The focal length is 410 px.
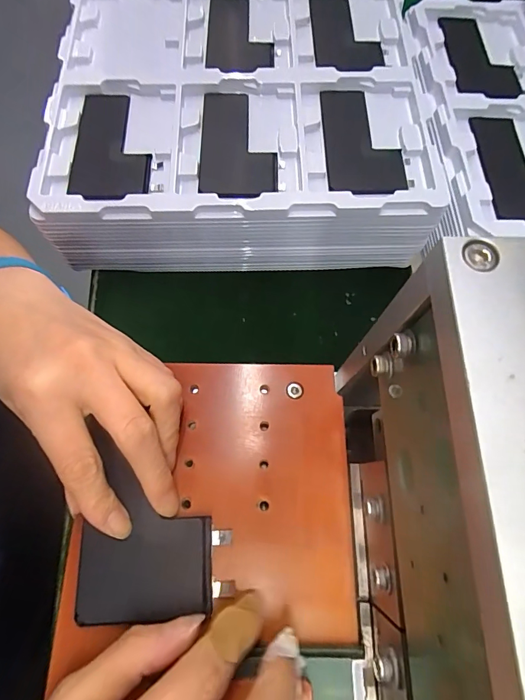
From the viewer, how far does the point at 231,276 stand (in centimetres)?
38.4

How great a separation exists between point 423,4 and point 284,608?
0.519 m

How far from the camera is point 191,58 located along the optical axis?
357mm

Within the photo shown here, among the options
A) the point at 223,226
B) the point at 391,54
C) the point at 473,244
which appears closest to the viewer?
the point at 473,244

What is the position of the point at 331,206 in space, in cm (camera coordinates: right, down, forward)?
(5.1, -10.6, 30.0)

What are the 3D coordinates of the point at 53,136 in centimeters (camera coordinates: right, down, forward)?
(-17.2, -17.5, 32.4)

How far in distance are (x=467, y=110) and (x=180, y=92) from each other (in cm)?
25.0

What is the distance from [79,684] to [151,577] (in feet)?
0.147

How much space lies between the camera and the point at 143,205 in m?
0.300

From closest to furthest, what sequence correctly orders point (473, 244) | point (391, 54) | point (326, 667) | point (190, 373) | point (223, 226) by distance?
point (473, 244) < point (326, 667) < point (190, 373) < point (223, 226) < point (391, 54)

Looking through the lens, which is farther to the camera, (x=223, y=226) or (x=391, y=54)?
(x=391, y=54)

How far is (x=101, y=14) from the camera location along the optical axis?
385 millimetres

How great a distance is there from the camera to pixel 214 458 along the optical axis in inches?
8.79

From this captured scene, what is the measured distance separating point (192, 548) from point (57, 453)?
3.12 inches

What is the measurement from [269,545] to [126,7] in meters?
0.499

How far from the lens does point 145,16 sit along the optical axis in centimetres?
38.8

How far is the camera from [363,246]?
34.6 centimetres

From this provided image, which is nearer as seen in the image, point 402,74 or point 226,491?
point 226,491

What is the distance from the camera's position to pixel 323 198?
0.997 ft

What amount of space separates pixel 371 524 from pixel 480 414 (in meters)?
0.104

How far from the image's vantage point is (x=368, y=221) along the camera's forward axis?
31.4 cm

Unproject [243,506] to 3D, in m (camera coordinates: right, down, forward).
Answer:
(-0.010, 0.079, 0.216)
